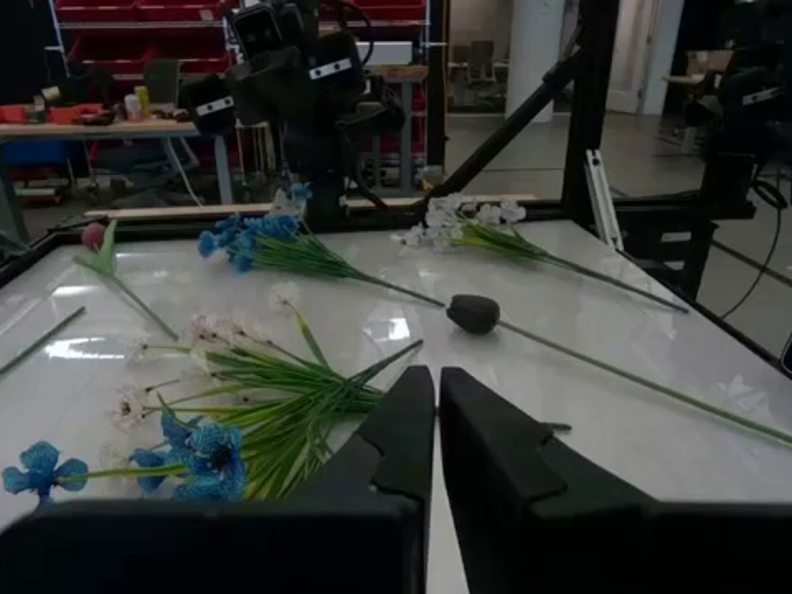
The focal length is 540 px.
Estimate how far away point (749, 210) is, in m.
0.812
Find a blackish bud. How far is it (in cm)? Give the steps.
Location: (474, 311)
Edge pixels: (447, 315), (499, 315)
Size in pixels = 499 - 447 = 52 px
Physical size ~ 4.5 cm
Distance = focal length * physical size / size in pixels = 540 * 4.5 / 52 = 46.7 cm
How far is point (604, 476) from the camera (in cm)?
6.4
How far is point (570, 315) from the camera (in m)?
0.507
